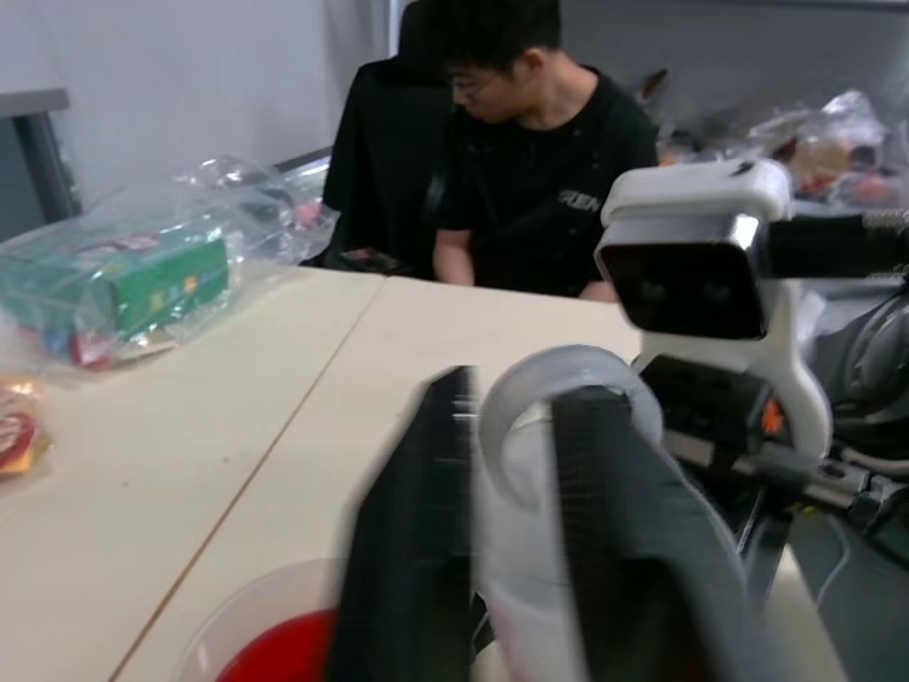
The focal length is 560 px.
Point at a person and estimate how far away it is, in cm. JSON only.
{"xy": [533, 157], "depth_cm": 90.4}
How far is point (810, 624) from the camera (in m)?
0.319
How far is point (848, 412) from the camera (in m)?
0.252
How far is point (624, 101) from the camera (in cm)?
88.8
